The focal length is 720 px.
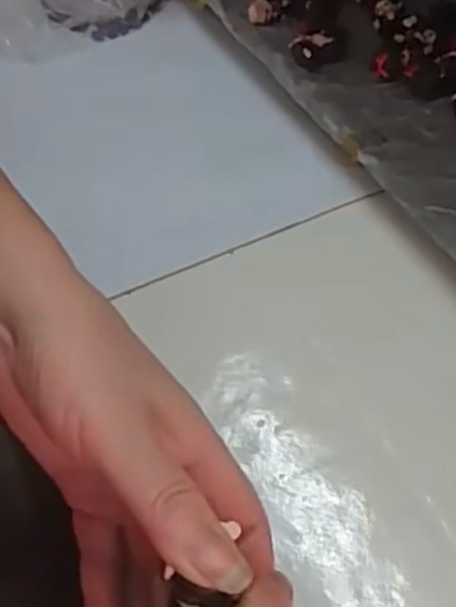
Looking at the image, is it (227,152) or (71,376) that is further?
(227,152)

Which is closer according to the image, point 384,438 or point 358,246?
point 384,438

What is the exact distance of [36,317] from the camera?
267 millimetres

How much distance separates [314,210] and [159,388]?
0.197 meters

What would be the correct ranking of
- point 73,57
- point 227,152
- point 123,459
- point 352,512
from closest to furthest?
1. point 123,459
2. point 352,512
3. point 227,152
4. point 73,57

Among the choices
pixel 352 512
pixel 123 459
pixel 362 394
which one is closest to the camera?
pixel 123 459

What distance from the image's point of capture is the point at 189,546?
23.3cm

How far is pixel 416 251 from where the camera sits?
0.394m

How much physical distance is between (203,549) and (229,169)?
0.280 metres

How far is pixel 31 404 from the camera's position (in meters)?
0.262

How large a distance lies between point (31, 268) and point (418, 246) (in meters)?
0.215

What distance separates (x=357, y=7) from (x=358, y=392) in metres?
0.343

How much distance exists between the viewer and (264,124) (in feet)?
1.582

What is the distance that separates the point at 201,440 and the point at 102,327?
56 mm

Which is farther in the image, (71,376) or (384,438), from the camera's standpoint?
(384,438)

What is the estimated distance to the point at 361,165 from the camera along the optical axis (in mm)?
439

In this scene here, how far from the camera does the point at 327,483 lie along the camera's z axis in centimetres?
32.6

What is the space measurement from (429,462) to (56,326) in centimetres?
17.4

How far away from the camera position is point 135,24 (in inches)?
23.18

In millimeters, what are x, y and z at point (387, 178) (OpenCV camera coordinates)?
(95, -75, 423)

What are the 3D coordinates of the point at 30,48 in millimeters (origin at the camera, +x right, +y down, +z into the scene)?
(-162, -208, 566)

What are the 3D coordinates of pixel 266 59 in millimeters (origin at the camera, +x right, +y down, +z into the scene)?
(29, -180, 512)

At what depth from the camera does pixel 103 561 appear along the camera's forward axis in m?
0.295
